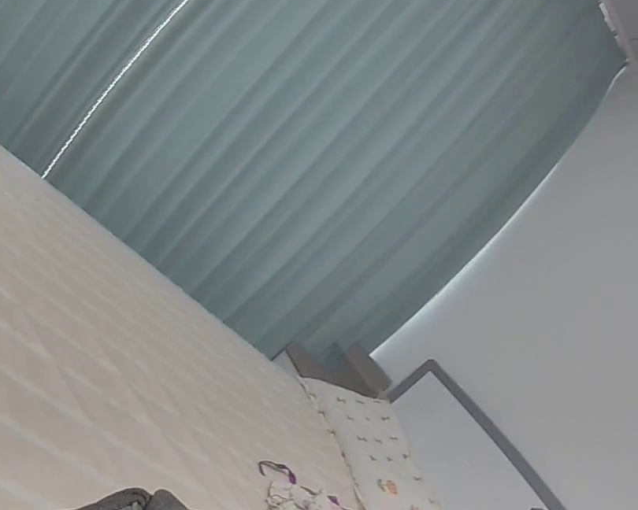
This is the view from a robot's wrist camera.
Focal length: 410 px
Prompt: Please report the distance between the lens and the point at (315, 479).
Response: 946 millimetres

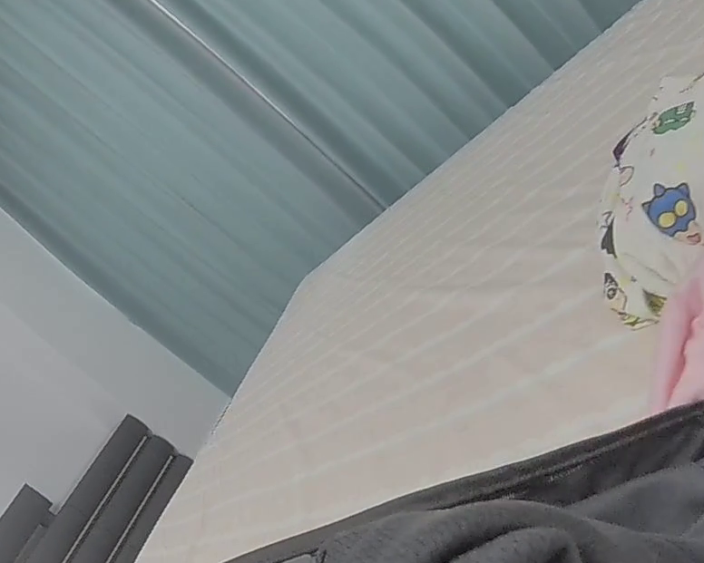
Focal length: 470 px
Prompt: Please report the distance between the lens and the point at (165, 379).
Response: 2628 millimetres

